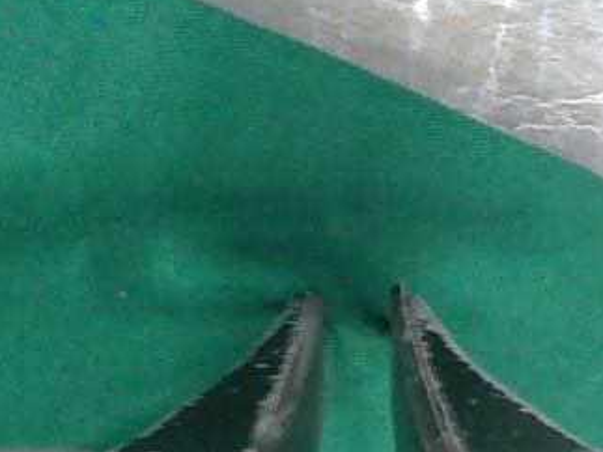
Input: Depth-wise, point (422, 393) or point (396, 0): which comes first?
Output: Point (422, 393).
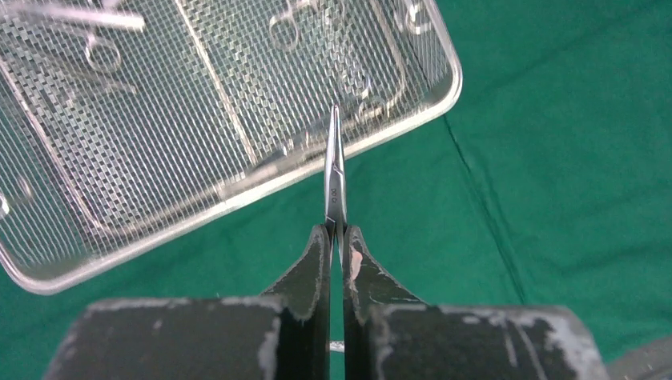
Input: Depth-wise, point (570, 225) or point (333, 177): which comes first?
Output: Point (333, 177).
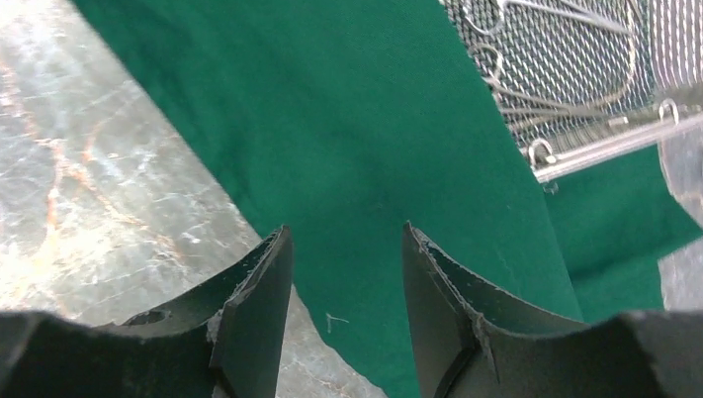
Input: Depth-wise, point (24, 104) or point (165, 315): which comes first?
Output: Point (165, 315).
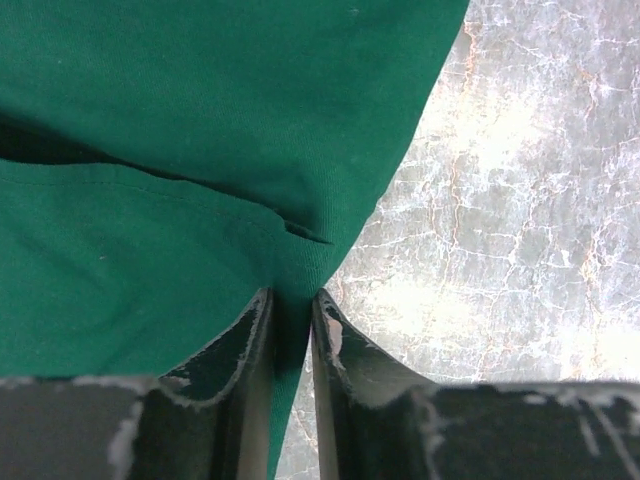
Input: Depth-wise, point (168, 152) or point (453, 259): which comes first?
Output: Point (168, 152).
